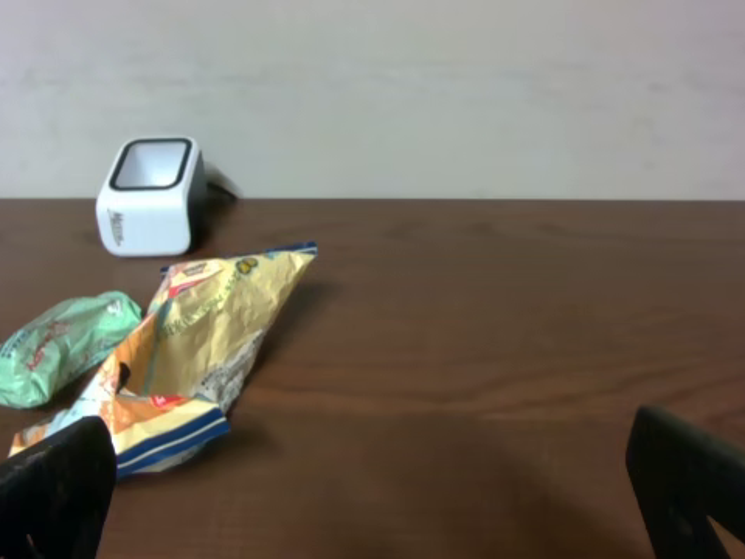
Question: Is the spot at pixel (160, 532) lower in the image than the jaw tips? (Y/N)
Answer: Y.

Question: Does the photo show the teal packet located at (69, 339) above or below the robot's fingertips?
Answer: The teal packet located at (69, 339) appears above the robot's fingertips in the photo.

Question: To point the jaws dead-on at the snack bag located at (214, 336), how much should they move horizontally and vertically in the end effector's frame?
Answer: The alignment correction needed for the snack bag located at (214, 336) in the gripper's frame is 101 millimeters to the left and 105 millimeters down.

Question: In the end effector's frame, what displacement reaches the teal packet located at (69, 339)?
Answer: It's 202 millimeters to the left, 109 millimeters down and 219 millimeters forward.

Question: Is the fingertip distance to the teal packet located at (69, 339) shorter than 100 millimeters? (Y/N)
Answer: N

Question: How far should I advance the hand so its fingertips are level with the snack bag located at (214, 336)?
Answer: 218 millimeters in the pointing direction.

